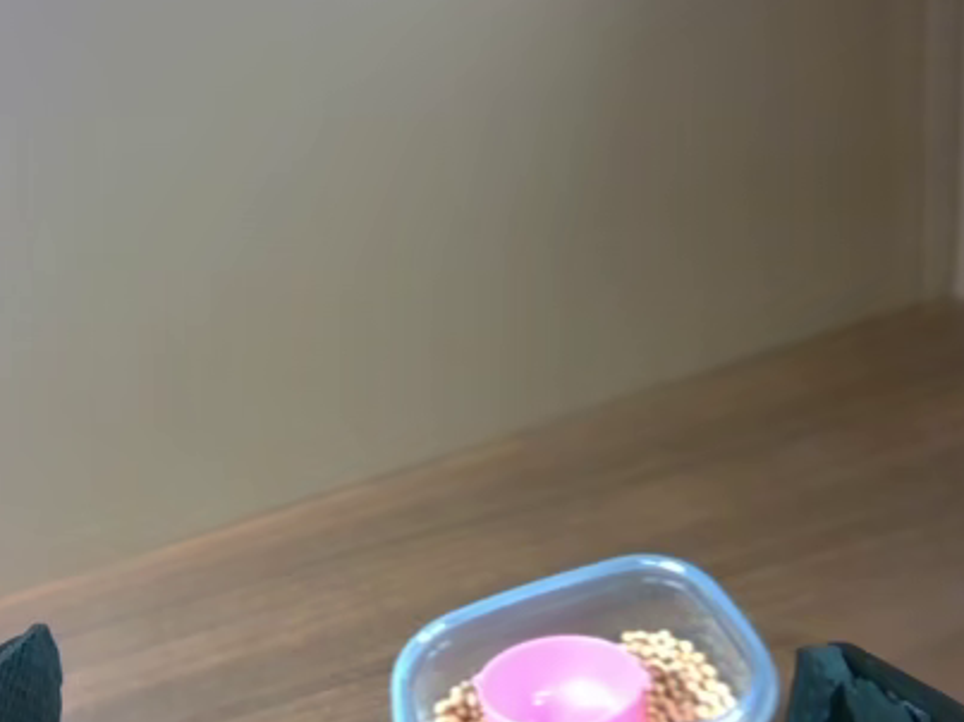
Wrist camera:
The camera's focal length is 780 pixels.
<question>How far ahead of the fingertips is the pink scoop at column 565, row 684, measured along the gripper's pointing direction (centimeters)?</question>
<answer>20.9 cm</answer>
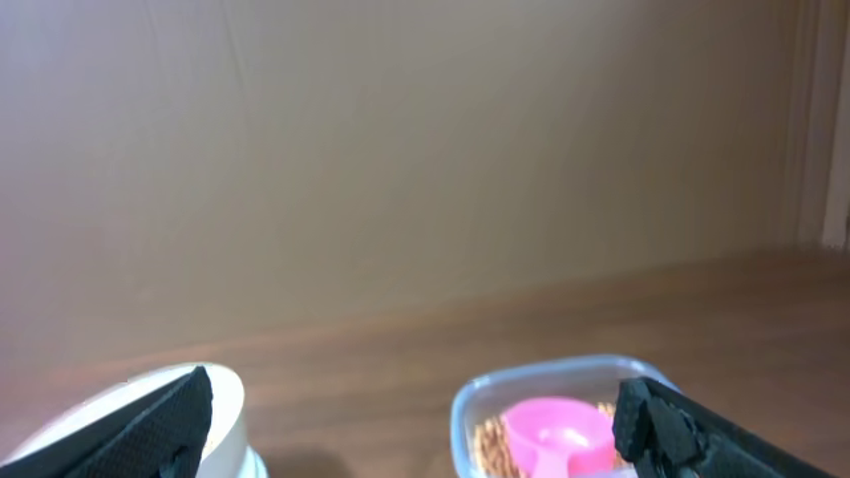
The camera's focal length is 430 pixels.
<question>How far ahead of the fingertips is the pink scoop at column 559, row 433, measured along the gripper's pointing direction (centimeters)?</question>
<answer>16.0 cm</answer>
